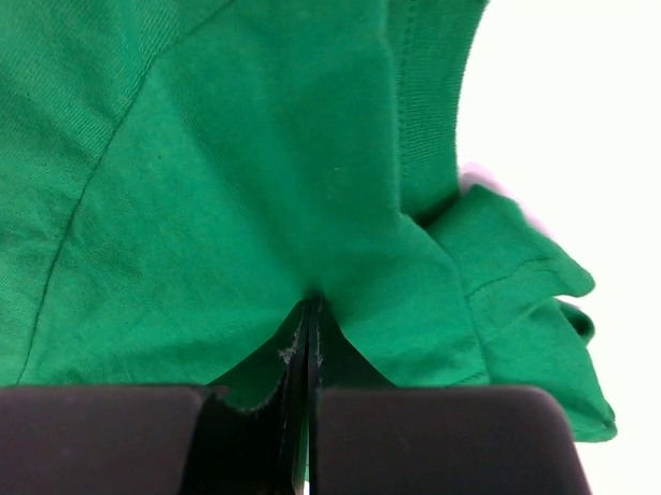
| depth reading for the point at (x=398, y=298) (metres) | 0.145 |
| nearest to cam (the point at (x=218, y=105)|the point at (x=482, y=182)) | point at (x=218, y=105) |
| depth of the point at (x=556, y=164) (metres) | 0.133 |
